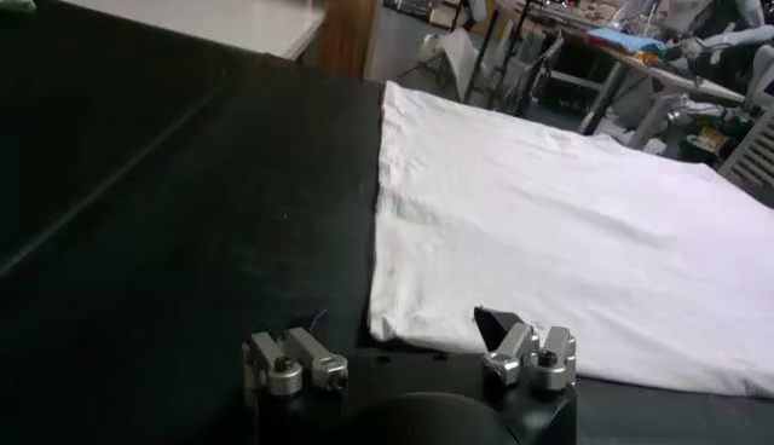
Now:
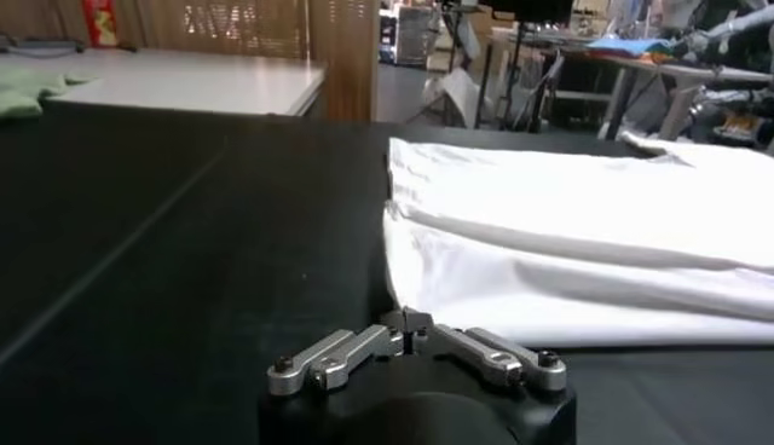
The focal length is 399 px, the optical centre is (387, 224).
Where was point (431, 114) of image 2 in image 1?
[426, 71]
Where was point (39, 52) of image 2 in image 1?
out of view
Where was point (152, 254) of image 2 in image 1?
[155, 176]
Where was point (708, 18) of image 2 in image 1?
[708, 25]
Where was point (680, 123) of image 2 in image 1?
[655, 127]
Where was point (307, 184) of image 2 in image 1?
[298, 133]
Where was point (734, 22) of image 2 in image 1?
[730, 35]
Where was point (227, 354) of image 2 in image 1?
[220, 271]
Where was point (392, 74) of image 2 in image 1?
[394, 20]
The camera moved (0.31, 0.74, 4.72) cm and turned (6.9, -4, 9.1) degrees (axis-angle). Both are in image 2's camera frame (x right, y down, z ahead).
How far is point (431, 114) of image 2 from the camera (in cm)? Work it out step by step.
Same point in image 1: (426, 71)
Lens distortion: small
Corrected for the turn = (426, 71) rotated by (-6.9, 4, -9.1) degrees = (432, 117)
Parallax in y = 117 - 114 = 3 px, too small to triangulate
Depth ≈ 368.9 cm
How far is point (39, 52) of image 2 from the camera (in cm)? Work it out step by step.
Same point in image 1: out of view, so can't triangulate
Depth ≈ 89.7 cm
